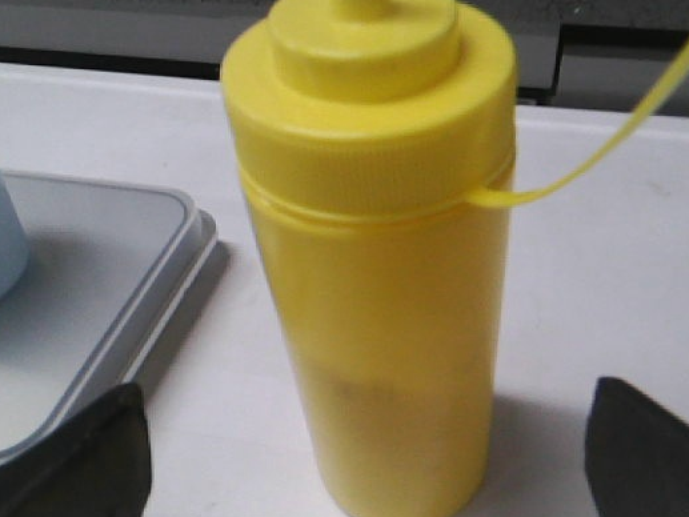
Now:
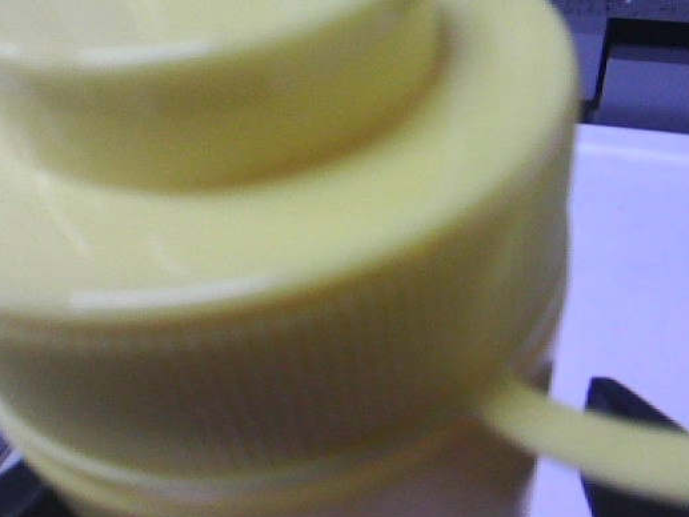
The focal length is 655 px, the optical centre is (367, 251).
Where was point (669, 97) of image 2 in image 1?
[610, 85]
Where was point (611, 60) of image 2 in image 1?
[564, 56]
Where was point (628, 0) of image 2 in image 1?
[576, 10]
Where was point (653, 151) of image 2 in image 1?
[599, 126]
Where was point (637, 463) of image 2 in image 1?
moved
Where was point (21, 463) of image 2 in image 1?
on the gripper
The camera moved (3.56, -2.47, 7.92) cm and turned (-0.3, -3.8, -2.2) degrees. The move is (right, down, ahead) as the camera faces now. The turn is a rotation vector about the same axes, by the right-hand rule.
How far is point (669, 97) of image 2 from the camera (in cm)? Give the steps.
In image 1: (610, 85)
Lens distortion: small
Without the rotation = (610, 85) rotated by (0.3, 3.8, 2.2) degrees = (668, 87)
Disparity in y = 87 - 97 = -10 px
Pixels from centre = 87 - 251 = -164 px
Depth = (focal length · move down - pixels from centre · move ahead) / disparity = (655 · (-2.47) - (-164) · 7.92) / (-10) = (-1617.85 - (-1298.88)) / (-10) = -318.97 / (-10) = 31.9 cm
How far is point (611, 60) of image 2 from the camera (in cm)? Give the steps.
In image 1: (564, 56)
Lens distortion: small
Without the rotation = (564, 56) rotated by (0.3, 3.8, 2.2) degrees = (620, 56)
Disparity in x = 620 - 611 = 9 px, too small to triangulate
Depth by eye ≈ 32.2 cm
